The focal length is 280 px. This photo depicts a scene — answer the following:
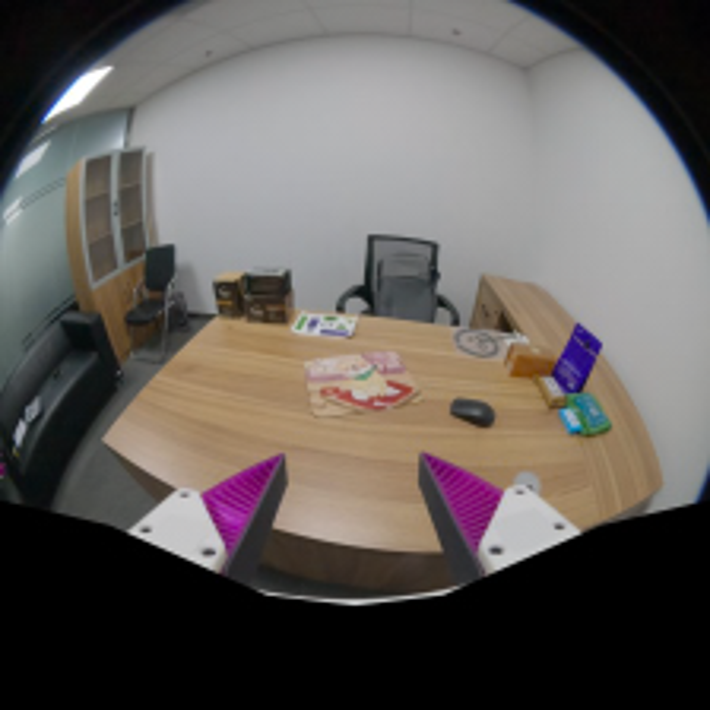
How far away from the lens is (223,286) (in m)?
0.848

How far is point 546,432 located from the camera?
0.538m

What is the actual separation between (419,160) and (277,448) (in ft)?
6.066

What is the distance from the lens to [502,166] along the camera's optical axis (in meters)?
1.356

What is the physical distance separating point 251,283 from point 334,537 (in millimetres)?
755

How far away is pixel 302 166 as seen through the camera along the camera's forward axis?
1.593 metres

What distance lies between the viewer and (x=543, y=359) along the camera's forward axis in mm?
670

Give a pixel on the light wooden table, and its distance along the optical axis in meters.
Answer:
(255, 397), 0.614 meters

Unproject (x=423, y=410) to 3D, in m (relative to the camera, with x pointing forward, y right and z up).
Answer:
(0.609, 0.154, -0.128)

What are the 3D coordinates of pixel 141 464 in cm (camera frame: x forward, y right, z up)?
(41.6, -45.7, -23.6)

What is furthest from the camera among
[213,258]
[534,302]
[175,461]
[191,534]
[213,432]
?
[213,258]

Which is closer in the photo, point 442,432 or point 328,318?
point 442,432

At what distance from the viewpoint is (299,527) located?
14.88 inches

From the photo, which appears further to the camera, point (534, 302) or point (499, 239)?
point (499, 239)

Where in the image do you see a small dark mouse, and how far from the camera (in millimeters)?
(473, 410), 571 millimeters

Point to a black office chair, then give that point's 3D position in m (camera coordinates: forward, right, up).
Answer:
(397,280), at (1.429, 0.225, 0.389)

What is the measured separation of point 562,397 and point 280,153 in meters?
2.124

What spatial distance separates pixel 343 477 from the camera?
465 millimetres

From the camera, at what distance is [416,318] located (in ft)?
4.624

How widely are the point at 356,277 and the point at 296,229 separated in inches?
22.83
